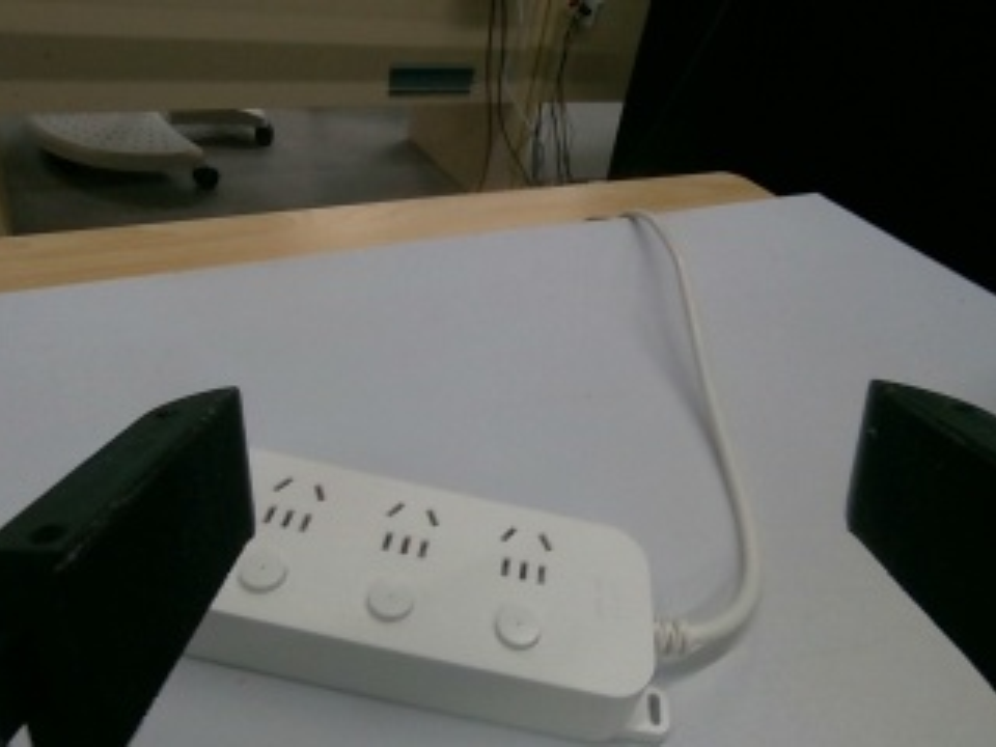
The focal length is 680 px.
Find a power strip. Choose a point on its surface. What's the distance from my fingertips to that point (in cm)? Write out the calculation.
Where the fingertips would meet: pixel (537, 418), depth ≈ 11.4 cm
Power strip: pixel (443, 599), depth ≈ 22.1 cm
Ahead = object depth - fingertip depth = 22.1 - 11.4 = 10.7 cm
Right of the fingertips ≈ -2.2 cm
Down from the fingertips ≈ 6.6 cm
Total distance = sqrt(ahead^2 + right^2 + down^2) = sqrt(10.7^2 + (-2.2)^2 + 6.6^2) = 12.8 cm
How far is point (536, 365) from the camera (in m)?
0.377
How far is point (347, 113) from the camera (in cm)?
234.1
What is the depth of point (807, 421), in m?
0.378
